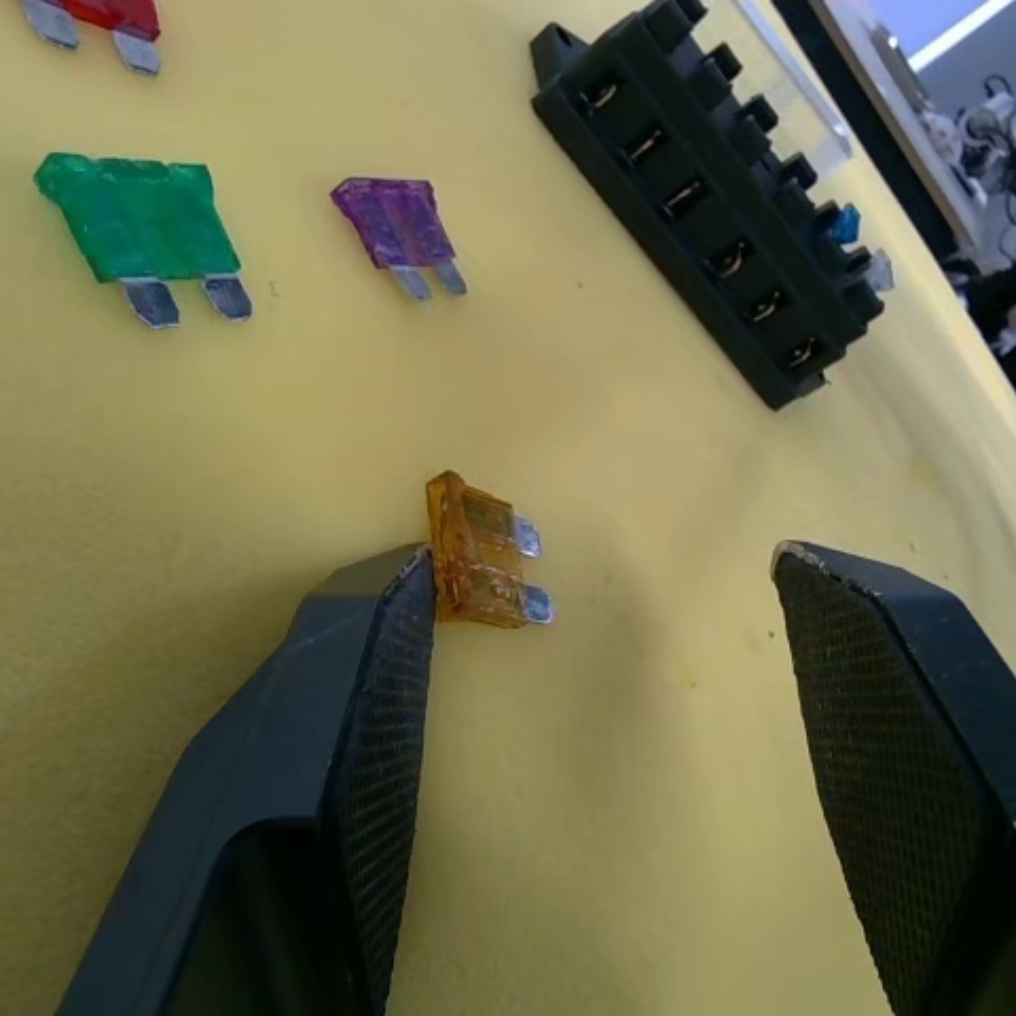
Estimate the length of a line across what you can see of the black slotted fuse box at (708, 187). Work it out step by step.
True size ≈ 4.0 cm
Edge pixels: (638, 240), (772, 140)
Size in pixels = √((772 − 638)² + (240 − 140)²) = 167 px
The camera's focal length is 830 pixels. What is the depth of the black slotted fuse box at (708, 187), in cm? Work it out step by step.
Depth = focal length × true size ÷ size in pixels = 830 × 4.0 ÷ 167 = 19.9 cm
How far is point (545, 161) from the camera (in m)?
0.189
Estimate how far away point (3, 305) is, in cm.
8.3
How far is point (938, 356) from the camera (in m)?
0.411
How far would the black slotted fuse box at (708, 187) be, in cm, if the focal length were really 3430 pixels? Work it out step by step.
Depth = focal length × true size ÷ size in pixels = 3430 × 4.0 ÷ 167 = 82.2 cm
